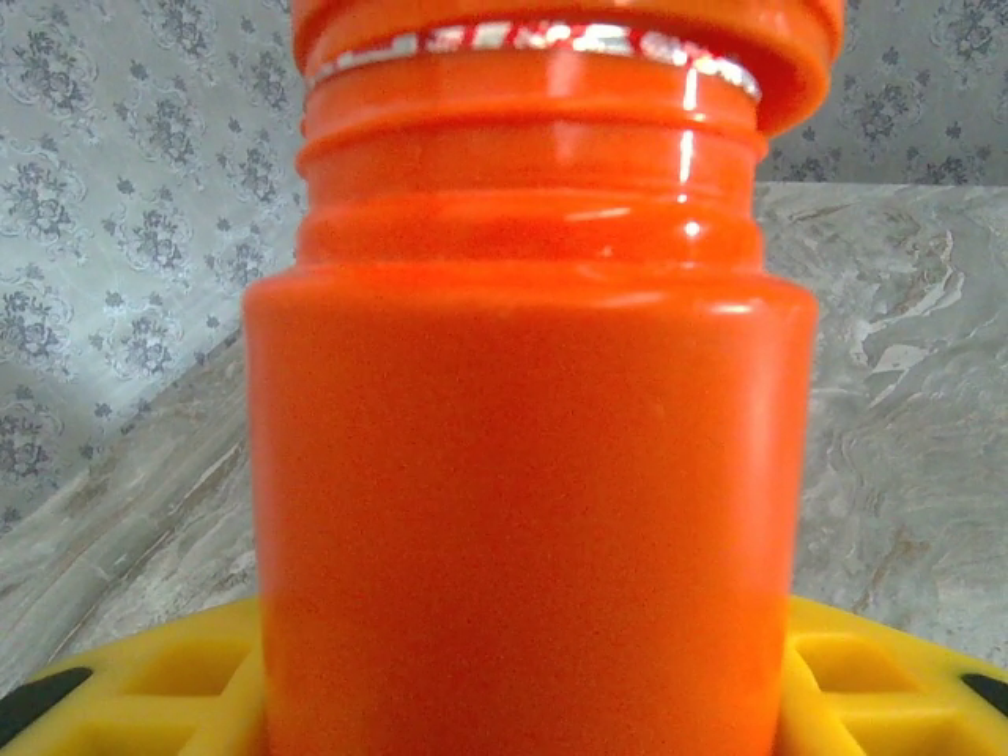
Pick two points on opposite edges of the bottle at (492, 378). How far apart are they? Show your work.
True size ~ 4.9 cm
Edges: (248, 378), (808, 378)
Size in pixels = 808 - 248 = 560 px
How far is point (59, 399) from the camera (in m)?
0.452
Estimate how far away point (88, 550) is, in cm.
38.9
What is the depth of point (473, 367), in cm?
4.5
